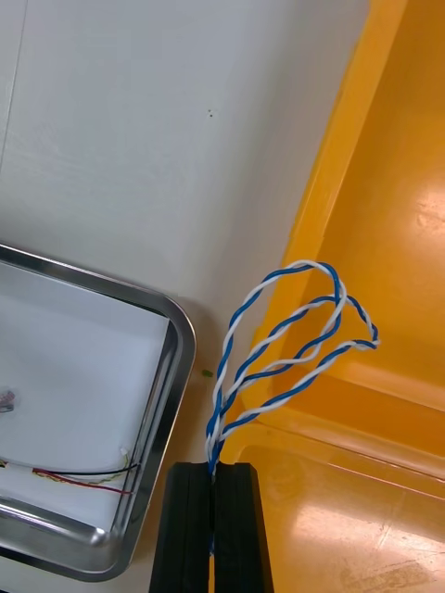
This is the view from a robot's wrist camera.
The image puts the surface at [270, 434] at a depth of 22 centimetres.
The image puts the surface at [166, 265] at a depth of 28 centimetres.
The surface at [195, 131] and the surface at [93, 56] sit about 9 centimetres from each other.
